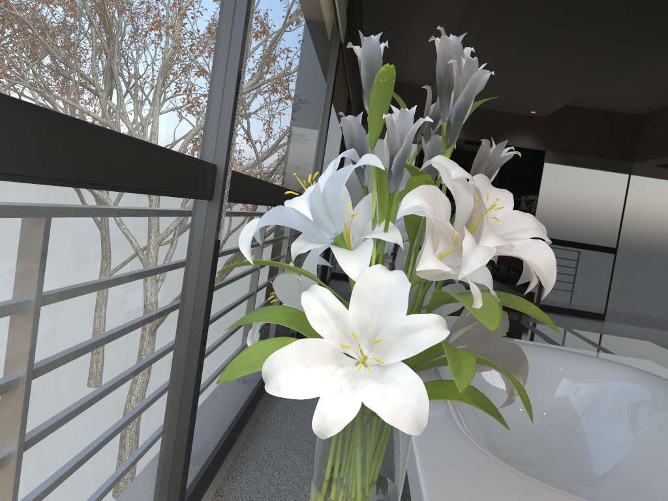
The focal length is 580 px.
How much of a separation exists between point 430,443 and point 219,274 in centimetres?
649

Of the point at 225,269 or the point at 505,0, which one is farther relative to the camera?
the point at 505,0

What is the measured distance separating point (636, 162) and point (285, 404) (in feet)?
9.55

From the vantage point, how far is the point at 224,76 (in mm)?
3123

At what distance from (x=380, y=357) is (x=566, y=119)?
3782 millimetres

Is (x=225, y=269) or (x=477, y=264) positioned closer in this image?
(x=477, y=264)

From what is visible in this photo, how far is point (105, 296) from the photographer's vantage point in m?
13.6

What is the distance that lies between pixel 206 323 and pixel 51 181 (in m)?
0.86

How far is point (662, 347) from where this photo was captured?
405 centimetres

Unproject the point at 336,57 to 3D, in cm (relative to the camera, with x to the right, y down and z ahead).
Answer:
(2, -131, 402)

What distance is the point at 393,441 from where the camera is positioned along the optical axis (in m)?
0.80

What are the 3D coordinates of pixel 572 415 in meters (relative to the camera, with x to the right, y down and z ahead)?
(1.09, 0.79, 2.65)

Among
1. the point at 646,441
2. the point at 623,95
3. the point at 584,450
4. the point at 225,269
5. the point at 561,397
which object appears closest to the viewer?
the point at 225,269

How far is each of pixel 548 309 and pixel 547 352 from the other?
1.38m

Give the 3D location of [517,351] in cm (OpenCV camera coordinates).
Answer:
(26, 15, 82)

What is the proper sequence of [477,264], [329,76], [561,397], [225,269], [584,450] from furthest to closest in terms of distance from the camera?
[329,76], [561,397], [584,450], [225,269], [477,264]

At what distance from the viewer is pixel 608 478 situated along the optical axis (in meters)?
2.37

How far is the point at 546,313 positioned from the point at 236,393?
222 centimetres

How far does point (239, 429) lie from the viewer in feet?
8.02

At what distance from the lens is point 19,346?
10.6ft

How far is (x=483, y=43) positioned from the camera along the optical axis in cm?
402

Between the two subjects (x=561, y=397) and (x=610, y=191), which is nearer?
(x=561, y=397)

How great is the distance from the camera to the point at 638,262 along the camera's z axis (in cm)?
403
